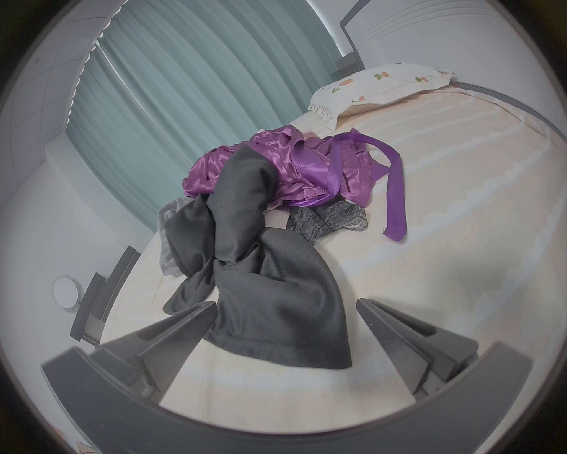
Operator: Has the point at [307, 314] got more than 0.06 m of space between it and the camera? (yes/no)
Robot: Yes.
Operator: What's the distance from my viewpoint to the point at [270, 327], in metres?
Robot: 0.105 m.
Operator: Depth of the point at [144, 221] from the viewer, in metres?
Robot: 1.980 m.
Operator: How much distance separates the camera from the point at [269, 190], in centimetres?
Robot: 19.7 cm.
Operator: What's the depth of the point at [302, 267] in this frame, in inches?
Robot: 5.0 in.
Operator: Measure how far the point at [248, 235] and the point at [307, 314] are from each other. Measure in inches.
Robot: 4.1 in.
